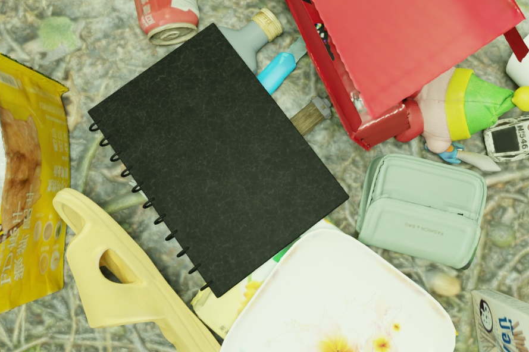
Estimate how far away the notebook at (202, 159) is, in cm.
55.0
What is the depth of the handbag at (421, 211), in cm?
58.3
